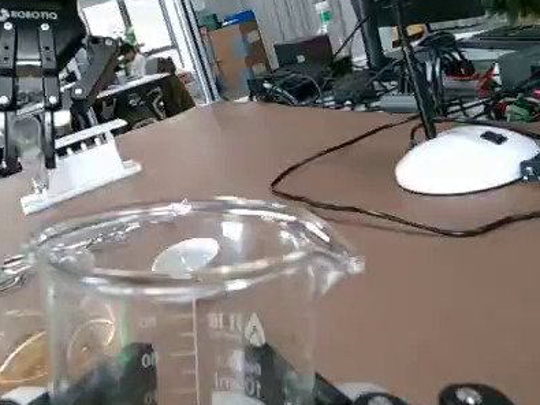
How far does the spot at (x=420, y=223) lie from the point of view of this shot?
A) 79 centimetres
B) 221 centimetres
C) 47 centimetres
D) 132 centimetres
C
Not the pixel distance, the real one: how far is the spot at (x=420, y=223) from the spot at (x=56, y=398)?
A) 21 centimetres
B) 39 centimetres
B
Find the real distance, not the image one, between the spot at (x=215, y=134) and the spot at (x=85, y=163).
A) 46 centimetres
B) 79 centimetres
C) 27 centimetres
C
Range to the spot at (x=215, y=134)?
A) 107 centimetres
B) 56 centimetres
A
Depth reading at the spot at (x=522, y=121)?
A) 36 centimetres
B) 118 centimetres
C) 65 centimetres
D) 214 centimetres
C
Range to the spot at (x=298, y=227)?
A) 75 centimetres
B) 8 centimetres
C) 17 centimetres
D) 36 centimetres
C
